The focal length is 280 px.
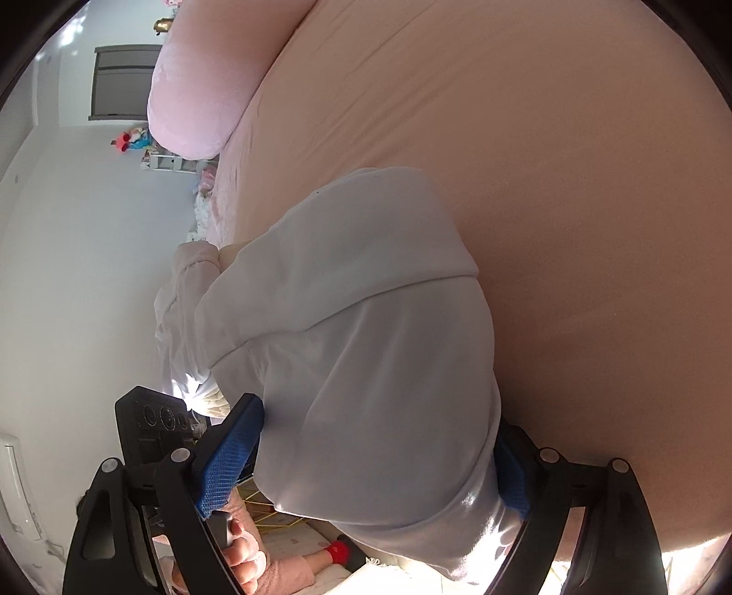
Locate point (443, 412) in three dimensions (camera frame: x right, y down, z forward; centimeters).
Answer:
(2.3, 2.9, 7.9)

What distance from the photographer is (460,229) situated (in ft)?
0.42

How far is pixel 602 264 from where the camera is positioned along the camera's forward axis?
7.5 cm

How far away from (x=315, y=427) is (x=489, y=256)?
10.0 centimetres

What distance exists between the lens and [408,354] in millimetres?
83

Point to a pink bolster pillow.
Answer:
[197, 92]

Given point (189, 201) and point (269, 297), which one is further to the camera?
point (189, 201)

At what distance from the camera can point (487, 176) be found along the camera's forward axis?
113mm

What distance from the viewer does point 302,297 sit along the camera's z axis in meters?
0.10

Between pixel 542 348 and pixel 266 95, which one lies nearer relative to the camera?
pixel 542 348

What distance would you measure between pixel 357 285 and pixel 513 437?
0.242 feet

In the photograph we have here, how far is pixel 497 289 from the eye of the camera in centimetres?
11.3

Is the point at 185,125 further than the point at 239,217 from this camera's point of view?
Yes

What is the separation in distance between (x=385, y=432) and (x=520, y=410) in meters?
0.06

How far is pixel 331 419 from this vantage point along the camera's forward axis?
87 millimetres

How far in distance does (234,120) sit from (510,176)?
0.92 meters

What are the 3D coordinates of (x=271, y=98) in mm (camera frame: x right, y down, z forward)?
(-201, -457, 442)

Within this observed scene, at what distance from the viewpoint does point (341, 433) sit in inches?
3.38
